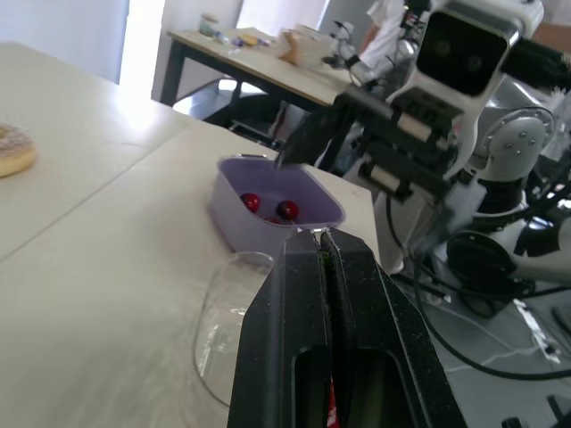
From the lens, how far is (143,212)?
427 mm

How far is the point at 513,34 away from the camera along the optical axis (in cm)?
16.5

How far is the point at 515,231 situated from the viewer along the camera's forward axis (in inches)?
13.28

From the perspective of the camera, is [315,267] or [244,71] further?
[244,71]

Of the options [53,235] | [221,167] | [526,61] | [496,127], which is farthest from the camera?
[221,167]

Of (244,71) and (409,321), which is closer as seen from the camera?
(409,321)

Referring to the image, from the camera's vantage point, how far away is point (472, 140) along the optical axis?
20.8cm

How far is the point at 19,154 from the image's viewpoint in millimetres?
396

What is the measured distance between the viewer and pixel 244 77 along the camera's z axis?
4.051ft

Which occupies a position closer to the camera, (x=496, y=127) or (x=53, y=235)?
(x=496, y=127)

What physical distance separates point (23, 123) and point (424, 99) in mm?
528

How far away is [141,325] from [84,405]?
0.245 feet

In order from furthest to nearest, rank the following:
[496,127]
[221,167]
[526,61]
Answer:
[221,167], [496,127], [526,61]

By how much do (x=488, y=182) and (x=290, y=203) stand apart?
263 millimetres

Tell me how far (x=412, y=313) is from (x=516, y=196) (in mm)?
294

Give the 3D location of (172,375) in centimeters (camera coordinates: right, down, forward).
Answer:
(-9.2, 13.1, 28.1)

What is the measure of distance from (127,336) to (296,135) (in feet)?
0.755

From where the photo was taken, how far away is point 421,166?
19.9cm

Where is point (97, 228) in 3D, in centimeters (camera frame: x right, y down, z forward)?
(-20.5, 1.6, 37.9)

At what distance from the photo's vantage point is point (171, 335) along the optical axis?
1.009 feet

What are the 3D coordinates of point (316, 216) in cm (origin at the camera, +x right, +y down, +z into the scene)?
(4.2, 0.3, 49.6)

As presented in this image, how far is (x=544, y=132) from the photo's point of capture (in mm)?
250
